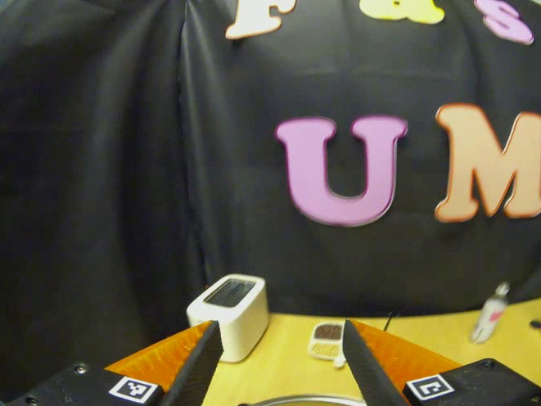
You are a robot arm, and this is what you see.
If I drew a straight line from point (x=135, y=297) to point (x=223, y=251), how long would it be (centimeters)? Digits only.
32.4

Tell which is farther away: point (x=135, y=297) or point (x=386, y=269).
point (x=386, y=269)

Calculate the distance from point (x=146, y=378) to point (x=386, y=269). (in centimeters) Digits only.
64.2

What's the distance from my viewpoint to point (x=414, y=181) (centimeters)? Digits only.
51.6

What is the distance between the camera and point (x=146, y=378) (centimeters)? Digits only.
7.2

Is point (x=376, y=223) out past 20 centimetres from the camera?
Yes.

